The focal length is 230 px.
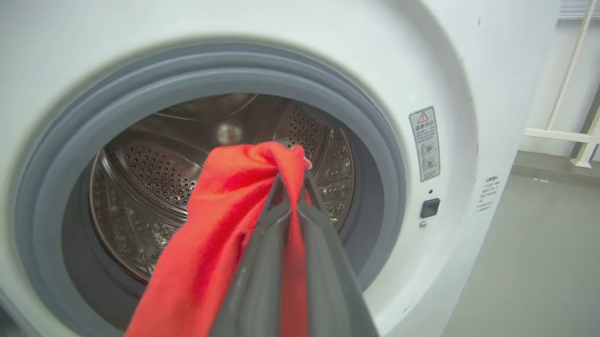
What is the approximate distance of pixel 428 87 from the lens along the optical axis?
7.85 inches

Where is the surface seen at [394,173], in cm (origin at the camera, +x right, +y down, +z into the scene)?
(9.4, 1.1, 22.6)

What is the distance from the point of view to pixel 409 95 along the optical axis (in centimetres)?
19.9

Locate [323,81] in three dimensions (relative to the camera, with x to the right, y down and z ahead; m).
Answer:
(0.018, -0.059, 0.169)

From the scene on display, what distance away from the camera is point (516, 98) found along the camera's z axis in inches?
8.42

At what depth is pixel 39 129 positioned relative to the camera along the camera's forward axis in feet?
0.440

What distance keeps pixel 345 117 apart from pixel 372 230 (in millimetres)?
152

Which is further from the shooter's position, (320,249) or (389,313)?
(389,313)

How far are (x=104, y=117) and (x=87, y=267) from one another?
0.521 ft

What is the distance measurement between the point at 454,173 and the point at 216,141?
46.7cm

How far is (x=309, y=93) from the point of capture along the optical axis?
6.68 inches

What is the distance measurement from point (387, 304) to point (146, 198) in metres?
0.559

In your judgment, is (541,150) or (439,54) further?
(541,150)

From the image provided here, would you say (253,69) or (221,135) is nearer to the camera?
(253,69)

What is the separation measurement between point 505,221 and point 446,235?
93.8 centimetres

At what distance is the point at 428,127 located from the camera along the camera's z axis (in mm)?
219

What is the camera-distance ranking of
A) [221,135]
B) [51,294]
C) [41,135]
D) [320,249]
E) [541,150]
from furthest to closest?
1. [541,150]
2. [221,135]
3. [51,294]
4. [41,135]
5. [320,249]

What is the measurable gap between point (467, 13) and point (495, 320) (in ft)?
2.568

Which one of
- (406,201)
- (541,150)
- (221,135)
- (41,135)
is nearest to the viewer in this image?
(41,135)

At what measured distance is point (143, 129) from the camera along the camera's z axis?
488 mm

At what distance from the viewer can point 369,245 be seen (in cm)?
27.7

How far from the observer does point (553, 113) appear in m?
1.339

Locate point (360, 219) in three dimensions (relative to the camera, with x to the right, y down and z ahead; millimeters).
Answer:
(80, 75, 301)
